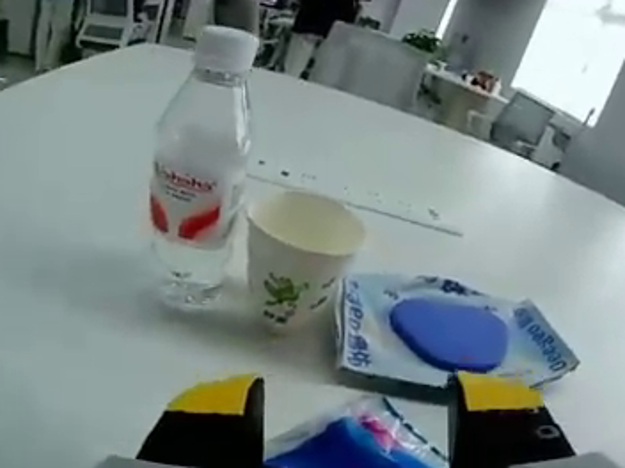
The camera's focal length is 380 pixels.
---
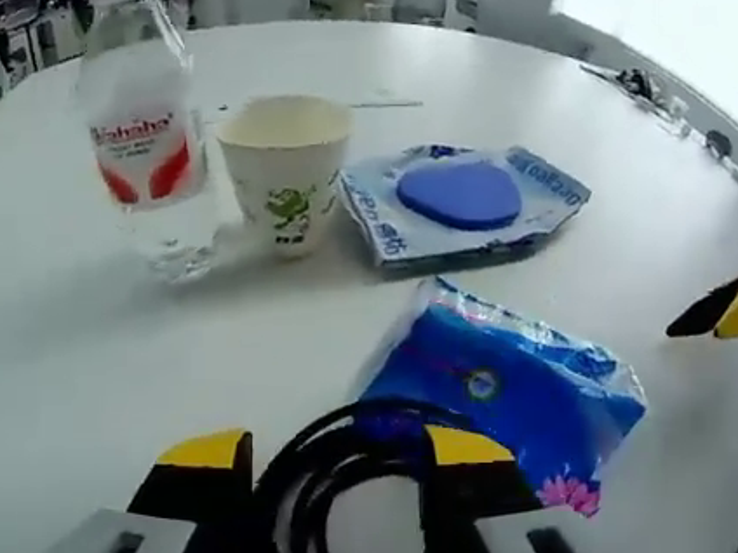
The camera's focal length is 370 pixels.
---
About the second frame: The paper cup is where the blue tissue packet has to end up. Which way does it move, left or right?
left
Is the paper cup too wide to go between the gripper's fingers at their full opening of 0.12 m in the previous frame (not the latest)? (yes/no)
no
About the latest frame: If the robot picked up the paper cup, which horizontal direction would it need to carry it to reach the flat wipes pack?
right
